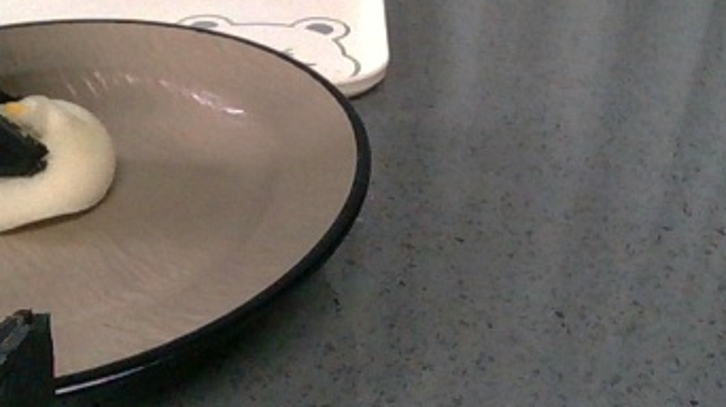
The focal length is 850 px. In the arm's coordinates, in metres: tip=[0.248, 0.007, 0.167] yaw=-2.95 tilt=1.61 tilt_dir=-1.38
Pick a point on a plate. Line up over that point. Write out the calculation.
Plate: at (228, 213)
Going straight down, the gripper lands: below the image
Offset right in the image ≈ -0.040 m
Offset up in the image ≈ 0.176 m
Image right, in the arm's axes = (cos(yaw), sin(yaw)) = (cos(-2.95), sin(-2.95)) = (-0.982, -0.190)
Image up, in the arm's axes = (-sin(yaw), cos(yaw)) = (0.190, -0.982)
Move = offset right · image right + offset up · image up = -0.040 · (-0.982, -0.190) + 0.176 · (0.190, -0.982) = (0.073, -0.165) m
Goal = tip + move = (0.248, 0.007) + (0.073, -0.165) = (0.321, -0.158) m
Length of the move = √(0.073² + (-0.165)²) = 0.180 m
Already lined up (within 0.02 m)? 0.180 ≥ 0.02, so no
